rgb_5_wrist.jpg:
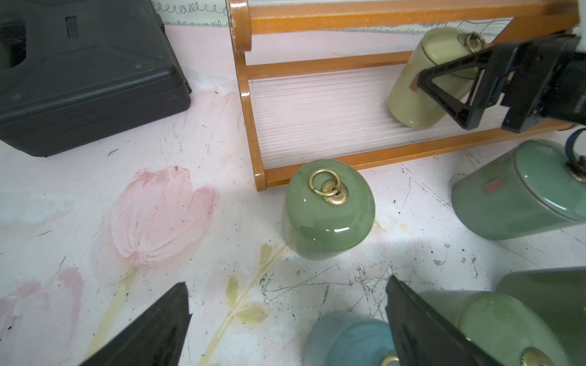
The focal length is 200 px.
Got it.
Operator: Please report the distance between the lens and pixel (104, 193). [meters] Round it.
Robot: around 0.23 m
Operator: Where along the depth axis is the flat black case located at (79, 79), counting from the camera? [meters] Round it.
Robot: around 0.22 m
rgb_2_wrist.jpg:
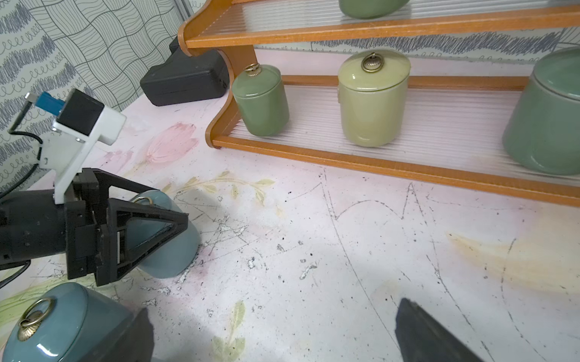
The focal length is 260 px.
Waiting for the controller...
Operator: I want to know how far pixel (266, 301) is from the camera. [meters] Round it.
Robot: around 0.27 m
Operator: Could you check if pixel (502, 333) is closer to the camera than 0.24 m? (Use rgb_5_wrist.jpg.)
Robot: yes
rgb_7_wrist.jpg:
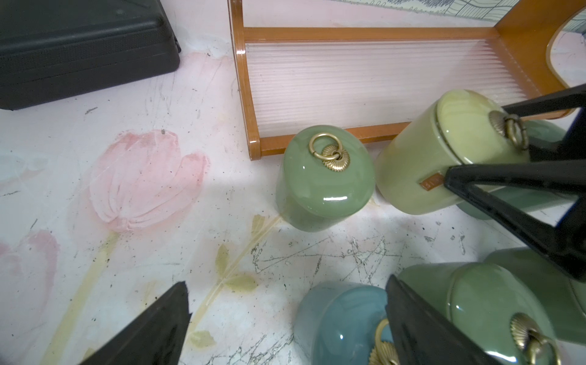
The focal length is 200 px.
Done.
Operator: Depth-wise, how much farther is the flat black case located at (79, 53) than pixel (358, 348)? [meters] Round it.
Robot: around 0.09 m
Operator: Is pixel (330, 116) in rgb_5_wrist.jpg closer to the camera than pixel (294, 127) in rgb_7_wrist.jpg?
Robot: no
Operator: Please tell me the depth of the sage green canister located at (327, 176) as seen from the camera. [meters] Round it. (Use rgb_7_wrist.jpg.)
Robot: around 0.15 m
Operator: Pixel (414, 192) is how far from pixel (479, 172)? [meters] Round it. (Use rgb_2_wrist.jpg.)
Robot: around 0.07 m
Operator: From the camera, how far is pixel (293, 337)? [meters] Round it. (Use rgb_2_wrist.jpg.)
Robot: around 0.25 m
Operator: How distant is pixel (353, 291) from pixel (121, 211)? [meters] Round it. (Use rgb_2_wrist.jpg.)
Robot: around 0.23 m
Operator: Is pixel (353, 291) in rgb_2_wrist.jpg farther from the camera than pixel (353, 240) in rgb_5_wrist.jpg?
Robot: yes
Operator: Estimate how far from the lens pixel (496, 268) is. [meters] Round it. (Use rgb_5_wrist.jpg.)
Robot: around 0.23 m
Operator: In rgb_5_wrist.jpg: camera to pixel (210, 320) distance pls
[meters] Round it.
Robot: around 0.19 m
